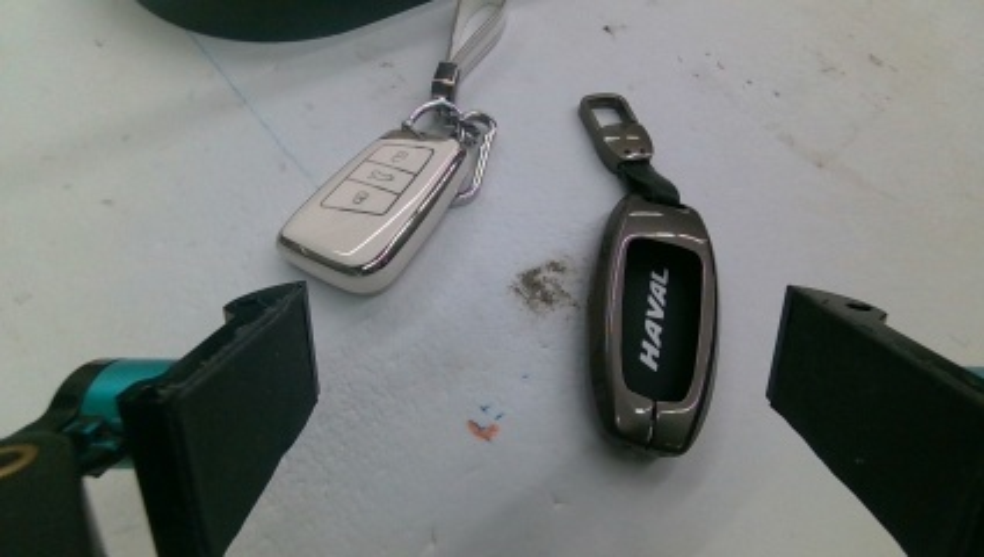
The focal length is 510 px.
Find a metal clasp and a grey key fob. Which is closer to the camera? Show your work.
Metal clasp: pixel (623, 145), depth ≈ 20.2 cm
Grey key fob: pixel (653, 286), depth ≈ 16.5 cm
Compare the depths: 16.5 < 20.2
Closer: grey key fob
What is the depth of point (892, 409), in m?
0.07
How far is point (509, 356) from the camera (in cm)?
16.1
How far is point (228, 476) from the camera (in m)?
0.07
